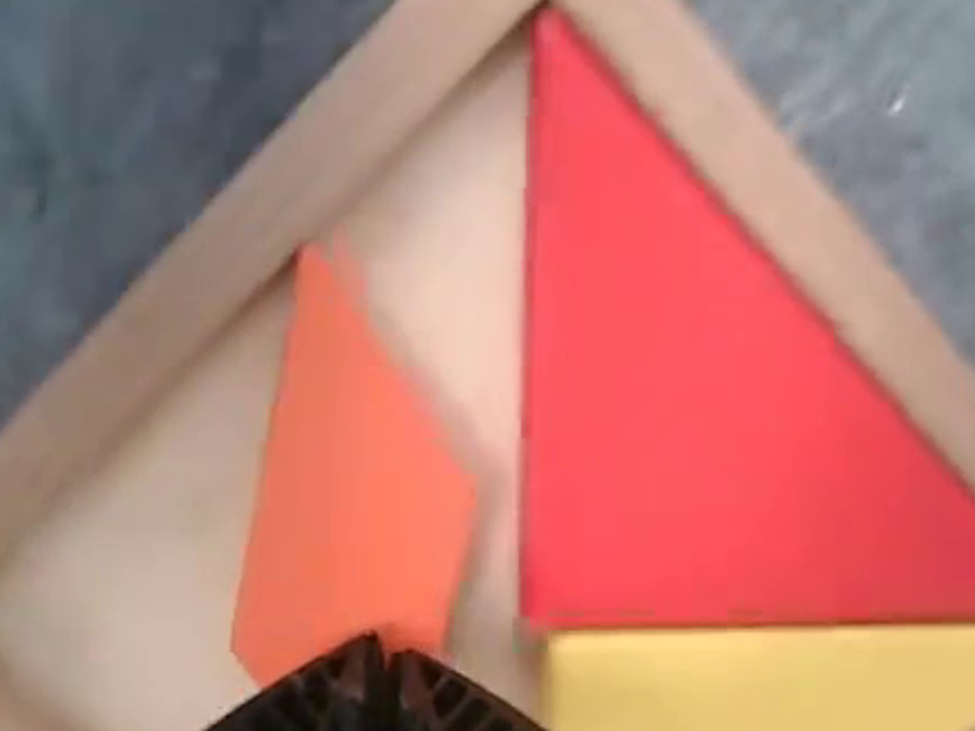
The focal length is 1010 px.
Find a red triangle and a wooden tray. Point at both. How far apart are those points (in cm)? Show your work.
Red triangle: at (725, 475), depth ≈ 12.0 cm
Wooden tray: at (41, 631), depth ≈ 12.5 cm
Difference in the image plane ≈ 8.6 cm
Depth difference = 12.5 - 12.0 = 0.5 cm
Distance = √(difference in the image plane² + depth difference²) = √(8.6² + 0.5²) = 8.6 cm
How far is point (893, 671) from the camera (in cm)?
12.8
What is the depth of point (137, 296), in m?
0.114
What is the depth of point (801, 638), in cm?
12.6
